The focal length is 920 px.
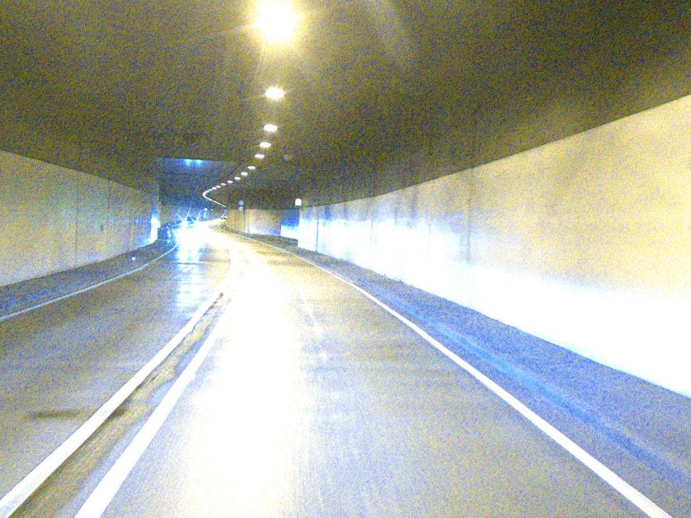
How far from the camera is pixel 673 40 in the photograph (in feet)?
29.0

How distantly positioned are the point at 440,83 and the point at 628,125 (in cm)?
1200

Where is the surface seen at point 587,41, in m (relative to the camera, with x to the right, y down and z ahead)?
(3.02, -2.59, 11.45)

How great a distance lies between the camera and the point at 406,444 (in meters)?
6.71

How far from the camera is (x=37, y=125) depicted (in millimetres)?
21660

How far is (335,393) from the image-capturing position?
8.71m

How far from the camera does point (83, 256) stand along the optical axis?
27.7m

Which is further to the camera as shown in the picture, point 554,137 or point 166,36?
point 166,36

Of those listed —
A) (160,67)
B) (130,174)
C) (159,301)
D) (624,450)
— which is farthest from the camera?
(130,174)

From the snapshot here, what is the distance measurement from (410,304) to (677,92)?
10.3m

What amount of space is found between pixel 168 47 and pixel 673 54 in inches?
463

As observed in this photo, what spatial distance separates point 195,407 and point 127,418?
0.68 metres

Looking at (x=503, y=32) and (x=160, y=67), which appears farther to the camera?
(x=160, y=67)

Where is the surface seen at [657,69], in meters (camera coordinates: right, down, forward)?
(3.14, -1.82, 9.26)

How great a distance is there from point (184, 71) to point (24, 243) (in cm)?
523

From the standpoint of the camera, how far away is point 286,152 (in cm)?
4457

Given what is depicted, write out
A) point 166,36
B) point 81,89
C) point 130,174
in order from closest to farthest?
point 166,36 < point 81,89 < point 130,174

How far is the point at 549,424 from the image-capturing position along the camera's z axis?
24.0ft

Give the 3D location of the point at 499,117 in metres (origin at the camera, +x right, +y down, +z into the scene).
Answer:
(2.69, -2.37, 16.10)

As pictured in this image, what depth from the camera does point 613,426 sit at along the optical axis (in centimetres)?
720

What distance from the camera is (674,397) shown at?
789 centimetres

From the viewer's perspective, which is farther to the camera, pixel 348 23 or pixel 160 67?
pixel 160 67

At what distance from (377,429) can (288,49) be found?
39.9 feet
